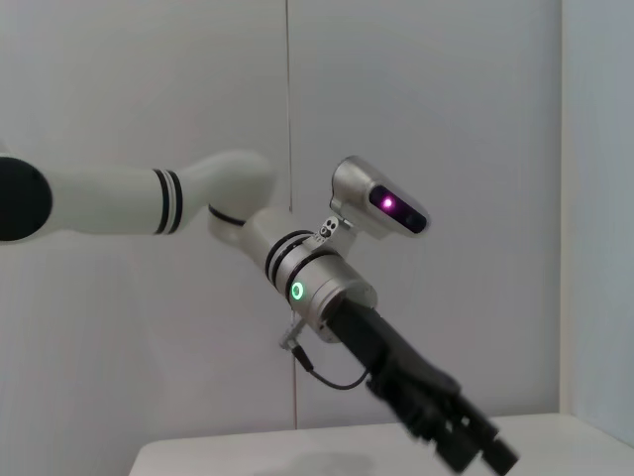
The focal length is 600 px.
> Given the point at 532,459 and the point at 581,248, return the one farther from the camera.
the point at 581,248
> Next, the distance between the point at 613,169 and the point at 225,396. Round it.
around 0.57 m
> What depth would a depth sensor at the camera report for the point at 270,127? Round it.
around 0.78 m
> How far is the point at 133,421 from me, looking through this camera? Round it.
around 0.77 m
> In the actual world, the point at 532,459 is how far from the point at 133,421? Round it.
around 0.49 m
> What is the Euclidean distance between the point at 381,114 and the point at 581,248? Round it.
around 0.32 m
